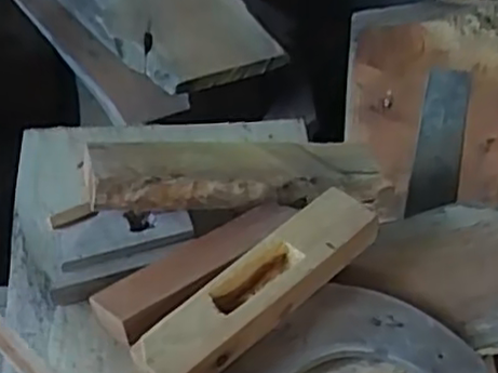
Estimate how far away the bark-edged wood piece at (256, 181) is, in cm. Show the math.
Endpoints: (85, 179), (389, 181)
Real size ≈ 25.8 cm
Size in the image = sqrt((389 - 85)^2 + (181 - 179)^2) = 304 px
Focal length ≈ 720 px
Distance = focal length * real size / size in the image = 720 * 25.8 / 304 = 61.1 cm
